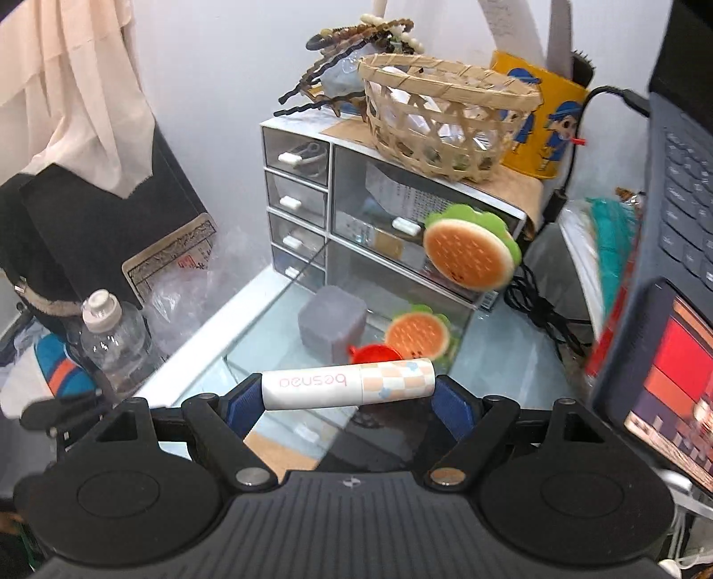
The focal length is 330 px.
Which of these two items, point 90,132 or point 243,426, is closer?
point 243,426

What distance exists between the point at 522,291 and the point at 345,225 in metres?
0.23

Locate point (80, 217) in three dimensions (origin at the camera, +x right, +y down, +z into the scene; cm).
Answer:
(-53.5, -16.7, 47.6)

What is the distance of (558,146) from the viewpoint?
0.20m

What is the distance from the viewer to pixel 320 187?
262 millimetres

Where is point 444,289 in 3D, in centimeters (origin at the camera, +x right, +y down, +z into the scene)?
(7.5, -1.0, 26.1)

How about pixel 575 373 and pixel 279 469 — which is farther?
pixel 575 373

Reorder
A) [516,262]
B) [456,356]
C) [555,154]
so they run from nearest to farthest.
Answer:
1. [516,262]
2. [555,154]
3. [456,356]

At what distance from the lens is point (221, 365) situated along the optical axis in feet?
1.00

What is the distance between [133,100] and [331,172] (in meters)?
0.64

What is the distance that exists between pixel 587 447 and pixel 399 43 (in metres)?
0.29

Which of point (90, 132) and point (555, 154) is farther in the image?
point (90, 132)

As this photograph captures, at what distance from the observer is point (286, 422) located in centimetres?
27.7

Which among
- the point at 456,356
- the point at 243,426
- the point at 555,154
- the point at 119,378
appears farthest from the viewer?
the point at 119,378

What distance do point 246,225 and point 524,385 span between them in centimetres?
50.2

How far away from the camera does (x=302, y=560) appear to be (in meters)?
0.04

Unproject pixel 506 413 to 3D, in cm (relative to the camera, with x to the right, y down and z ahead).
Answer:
(4.3, 3.1, 8.1)

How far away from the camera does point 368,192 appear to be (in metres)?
0.25

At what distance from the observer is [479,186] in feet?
0.65

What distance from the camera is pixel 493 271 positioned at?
18.7cm

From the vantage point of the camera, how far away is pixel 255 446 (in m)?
0.26

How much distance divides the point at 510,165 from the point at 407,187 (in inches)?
3.51
